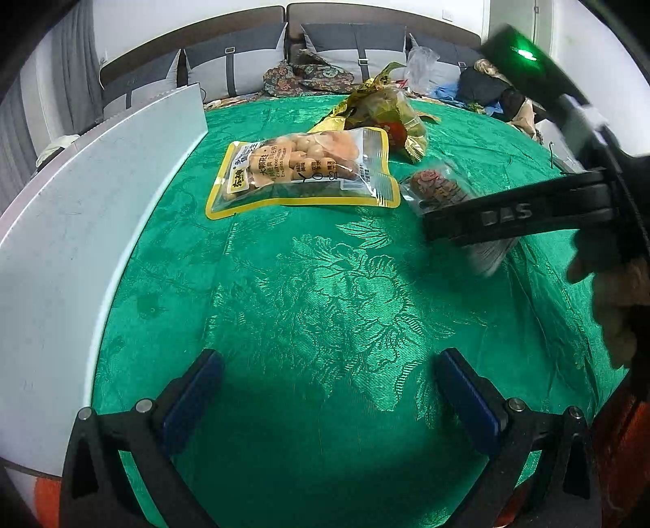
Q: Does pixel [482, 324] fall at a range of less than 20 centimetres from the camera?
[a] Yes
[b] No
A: [a] Yes
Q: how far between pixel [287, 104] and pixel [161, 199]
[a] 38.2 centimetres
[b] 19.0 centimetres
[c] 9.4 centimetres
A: [a] 38.2 centimetres
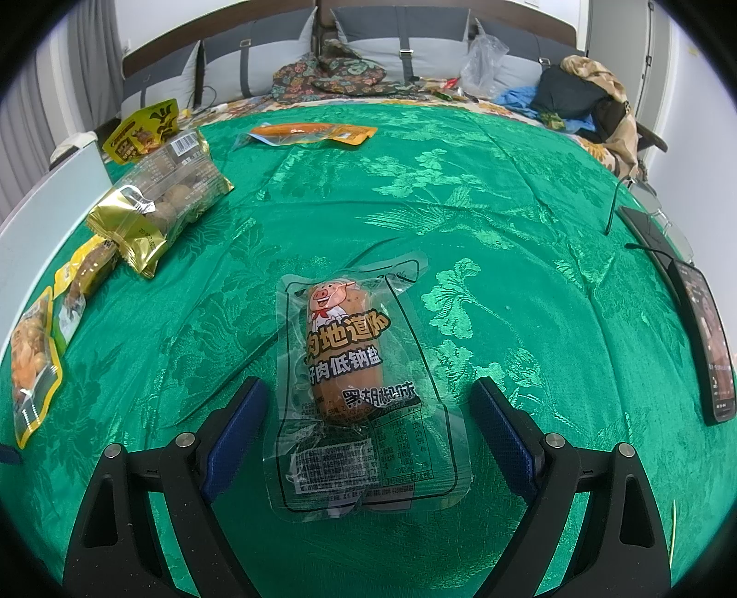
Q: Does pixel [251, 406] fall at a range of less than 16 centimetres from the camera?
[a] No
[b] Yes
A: [b] Yes
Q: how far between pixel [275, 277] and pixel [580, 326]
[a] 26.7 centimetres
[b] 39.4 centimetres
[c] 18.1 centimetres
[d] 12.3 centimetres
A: [c] 18.1 centimetres
